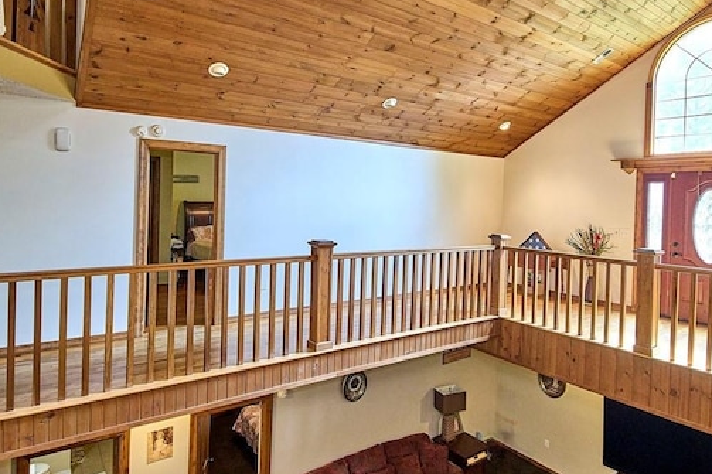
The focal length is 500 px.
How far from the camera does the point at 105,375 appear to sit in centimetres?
328

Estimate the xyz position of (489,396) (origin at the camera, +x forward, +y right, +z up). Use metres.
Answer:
(7.55, 2.06, -2.48)

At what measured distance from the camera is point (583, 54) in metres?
5.80

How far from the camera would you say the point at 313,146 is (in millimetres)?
5908

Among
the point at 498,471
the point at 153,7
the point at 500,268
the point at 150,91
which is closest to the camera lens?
the point at 153,7

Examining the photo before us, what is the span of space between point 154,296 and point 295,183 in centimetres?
266

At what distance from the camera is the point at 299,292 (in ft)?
13.5

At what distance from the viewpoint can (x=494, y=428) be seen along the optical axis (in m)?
7.60

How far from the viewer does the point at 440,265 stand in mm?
5191

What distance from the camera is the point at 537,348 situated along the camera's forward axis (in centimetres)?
519

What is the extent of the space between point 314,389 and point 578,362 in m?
2.79

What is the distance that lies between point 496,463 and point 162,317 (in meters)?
5.08

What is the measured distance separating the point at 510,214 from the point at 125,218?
18.6 feet

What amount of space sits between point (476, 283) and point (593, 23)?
3.02m

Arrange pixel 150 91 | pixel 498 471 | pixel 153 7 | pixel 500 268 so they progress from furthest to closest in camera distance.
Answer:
pixel 498 471 > pixel 500 268 > pixel 150 91 > pixel 153 7

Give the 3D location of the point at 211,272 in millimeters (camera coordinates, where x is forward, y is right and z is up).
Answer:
(3916, -1132, -282)

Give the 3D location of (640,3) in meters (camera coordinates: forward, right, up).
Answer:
(5.20, 2.95, 2.42)

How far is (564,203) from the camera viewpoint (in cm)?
717

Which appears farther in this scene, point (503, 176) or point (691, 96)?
point (503, 176)

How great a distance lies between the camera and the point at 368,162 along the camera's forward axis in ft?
21.1

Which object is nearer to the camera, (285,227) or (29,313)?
(29,313)

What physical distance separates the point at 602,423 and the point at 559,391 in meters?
0.66

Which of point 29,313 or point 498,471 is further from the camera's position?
point 498,471
